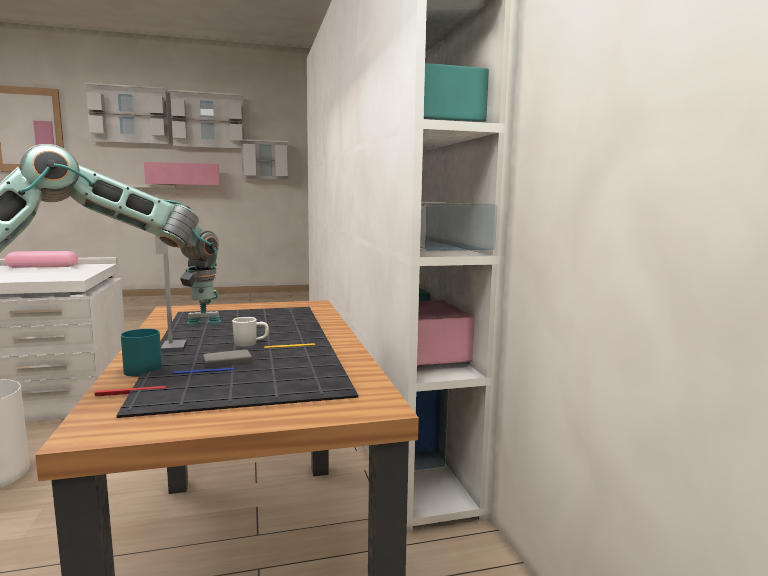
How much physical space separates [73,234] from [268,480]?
507.3cm

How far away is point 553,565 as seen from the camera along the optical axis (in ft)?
5.23

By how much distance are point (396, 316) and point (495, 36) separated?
1.03m

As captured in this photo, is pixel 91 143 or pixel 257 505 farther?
pixel 91 143

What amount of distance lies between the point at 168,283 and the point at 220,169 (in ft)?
17.05

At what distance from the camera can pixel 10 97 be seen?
5.58 m

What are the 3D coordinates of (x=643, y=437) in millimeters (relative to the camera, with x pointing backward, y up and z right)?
(-1207, -350, 607)

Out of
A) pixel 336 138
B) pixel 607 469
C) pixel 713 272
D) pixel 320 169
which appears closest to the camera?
pixel 713 272

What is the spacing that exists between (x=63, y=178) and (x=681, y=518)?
1452 millimetres

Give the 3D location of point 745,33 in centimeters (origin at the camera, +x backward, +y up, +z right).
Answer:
(-93.2, 46.0, 65.3)

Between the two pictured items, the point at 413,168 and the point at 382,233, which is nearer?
the point at 413,168

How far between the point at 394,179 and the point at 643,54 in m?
0.93

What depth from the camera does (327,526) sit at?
1.95m

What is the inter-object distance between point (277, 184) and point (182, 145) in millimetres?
1170

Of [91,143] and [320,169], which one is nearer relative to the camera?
[320,169]

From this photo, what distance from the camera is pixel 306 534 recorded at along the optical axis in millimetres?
1902

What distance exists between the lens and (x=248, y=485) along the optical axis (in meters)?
2.22

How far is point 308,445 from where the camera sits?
1.02 m

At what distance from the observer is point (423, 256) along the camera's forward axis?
1776 millimetres

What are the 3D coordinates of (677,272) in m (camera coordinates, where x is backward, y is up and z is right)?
(-1.097, 0.033, 0.624)

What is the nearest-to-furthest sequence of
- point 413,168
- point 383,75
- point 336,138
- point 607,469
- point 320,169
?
point 607,469
point 413,168
point 383,75
point 336,138
point 320,169

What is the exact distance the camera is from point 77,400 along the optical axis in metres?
2.85

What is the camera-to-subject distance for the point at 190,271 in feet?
3.96
